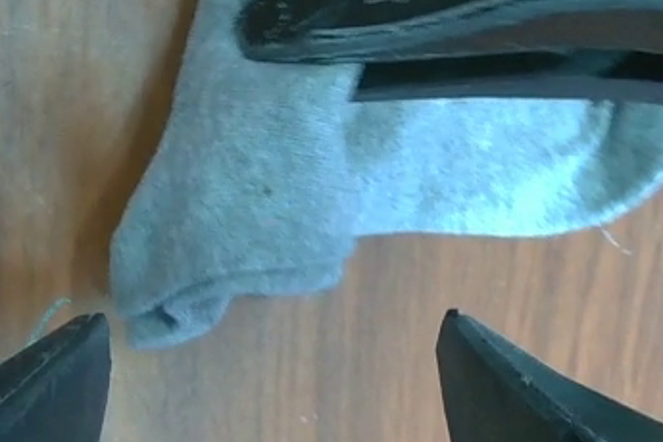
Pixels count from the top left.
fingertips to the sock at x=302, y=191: 28 millimeters
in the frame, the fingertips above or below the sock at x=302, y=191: below
